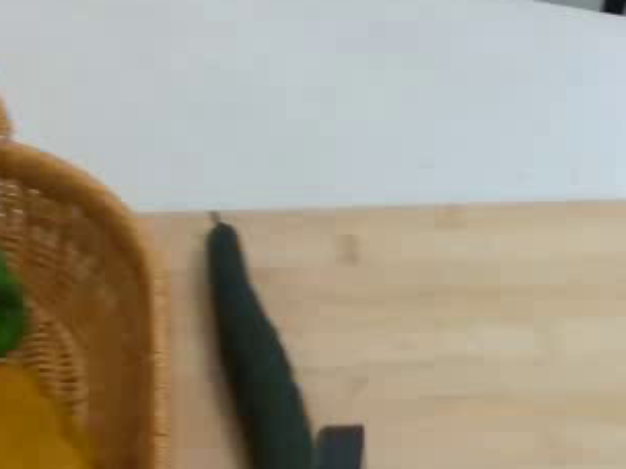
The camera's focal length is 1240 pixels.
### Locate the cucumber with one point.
(260, 377)

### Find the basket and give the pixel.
(114, 356)

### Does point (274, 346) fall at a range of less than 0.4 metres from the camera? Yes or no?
no

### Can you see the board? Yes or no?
yes

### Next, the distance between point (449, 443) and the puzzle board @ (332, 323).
The camera can't see the puzzle board from here.

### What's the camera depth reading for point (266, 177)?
roughly 0.794 metres

